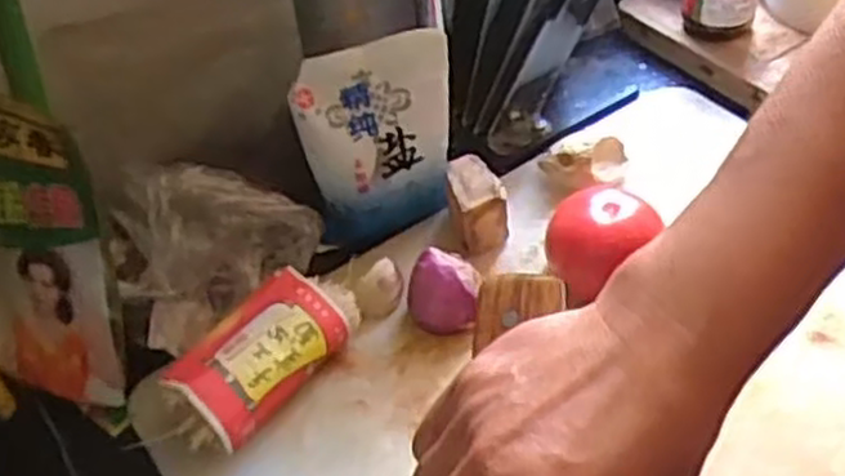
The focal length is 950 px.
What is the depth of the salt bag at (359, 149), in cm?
66.3
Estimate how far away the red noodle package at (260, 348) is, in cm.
57.9
